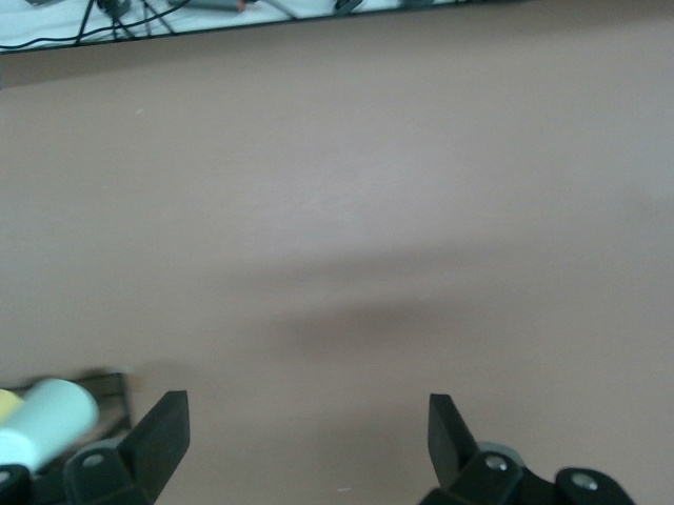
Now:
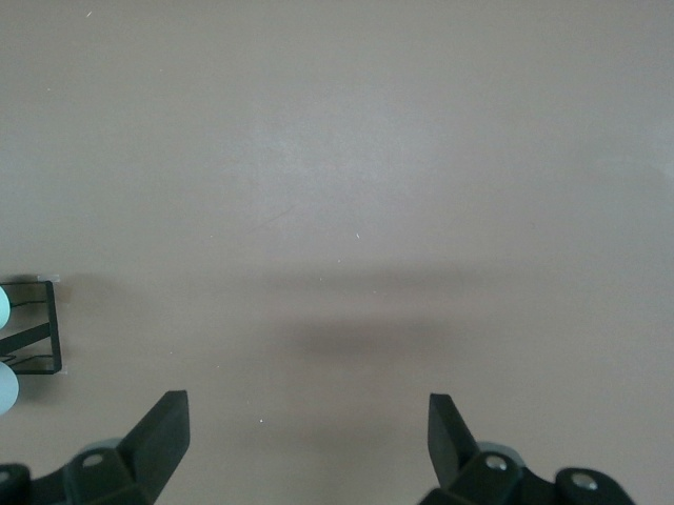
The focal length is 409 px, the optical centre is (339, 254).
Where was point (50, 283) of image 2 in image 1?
[121, 375]
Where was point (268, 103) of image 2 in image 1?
[321, 177]
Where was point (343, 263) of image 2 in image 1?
[410, 325]
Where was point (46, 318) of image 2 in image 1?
[122, 409]
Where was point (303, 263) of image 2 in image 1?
[371, 329]
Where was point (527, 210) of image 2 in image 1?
[586, 254]
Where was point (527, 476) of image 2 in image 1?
on the gripper
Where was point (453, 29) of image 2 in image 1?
[495, 87]
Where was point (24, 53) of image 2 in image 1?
[81, 155]
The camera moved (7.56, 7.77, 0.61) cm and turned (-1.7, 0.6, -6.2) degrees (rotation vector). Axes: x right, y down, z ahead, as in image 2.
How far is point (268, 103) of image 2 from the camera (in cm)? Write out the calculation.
Match in image 1: (321, 177)
Lens distortion: small
With the camera's turn undone = (321, 177) rotated by (1.7, -0.6, 6.2) degrees = (326, 163)
Disparity in y = 163 - 103 = 60 px
Pixels from centre = 163 - 254 = -91 px
Depth = (focal length * move down - pixels from centre * move ahead) / disparity = (409 * 7.77 - (-91) * 0.61) / 60 = (3177.93 - (-55.51)) / 60 = 3233.44 / 60 = 53.9 cm
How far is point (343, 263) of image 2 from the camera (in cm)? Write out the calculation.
Match in image 1: (410, 325)
Lens distortion: small
With the camera's turn undone = (410, 325) rotated by (1.7, -0.6, 6.2) degrees = (398, 319)
Disparity in y = 319 - 263 = 56 px
Pixels from centre = 319 - 254 = 65 px
Depth = (focal length * move down - pixels from centre * move ahead) / disparity = (409 * 7.77 - 65 * 0.61) / 56 = (3177.93 - 39.65) / 56 = 3138.28 / 56 = 56.0 cm
